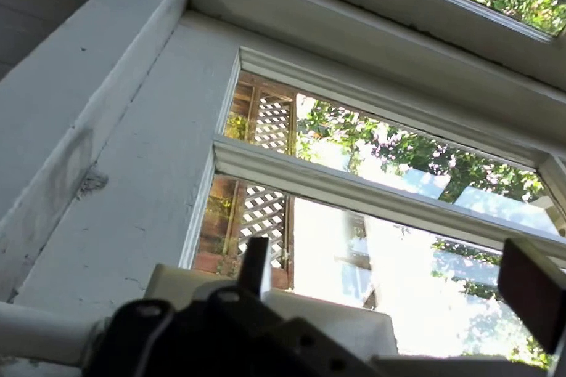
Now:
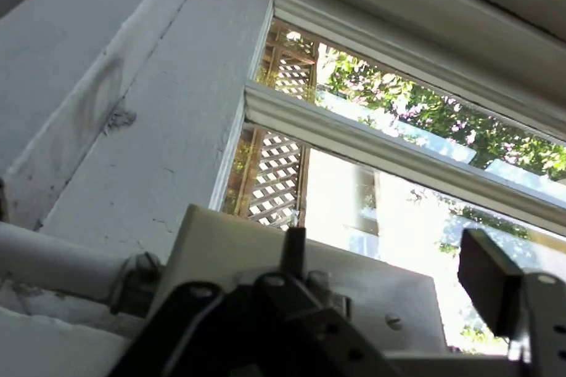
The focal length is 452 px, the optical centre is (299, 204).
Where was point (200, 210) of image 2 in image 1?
[166, 269]
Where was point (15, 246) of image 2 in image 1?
out of view
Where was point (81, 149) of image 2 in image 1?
[54, 216]
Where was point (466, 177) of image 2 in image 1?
[431, 210]
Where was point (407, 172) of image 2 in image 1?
[376, 210]
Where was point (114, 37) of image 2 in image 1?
[82, 111]
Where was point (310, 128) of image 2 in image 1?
[278, 175]
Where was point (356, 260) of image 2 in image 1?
[315, 305]
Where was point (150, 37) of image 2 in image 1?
[119, 103]
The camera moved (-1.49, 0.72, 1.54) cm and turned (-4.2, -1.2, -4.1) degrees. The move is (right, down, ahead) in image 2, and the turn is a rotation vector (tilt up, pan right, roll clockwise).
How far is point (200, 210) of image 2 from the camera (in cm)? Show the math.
Match in image 1: (166, 269)
Lens distortion: small
Without the rotation = (166, 269) rotated by (4.2, 1.2, 4.1) degrees = (174, 226)
Parallax in x = 174 - 200 = -26 px
Pixels from centre = 174 - 299 = -125 px
Depth = (focal length * move right - pixels from centre * move ahead) / parallax = (452 * (-1.49) - (-125) * 1.54) / (-26) = (-673.48 - (-192.5)) / (-26) = -480.98 / (-26) = 18.5 cm
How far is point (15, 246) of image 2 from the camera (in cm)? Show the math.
Match in image 1: out of view, so can't triangulate
Depth: about 15.2 cm
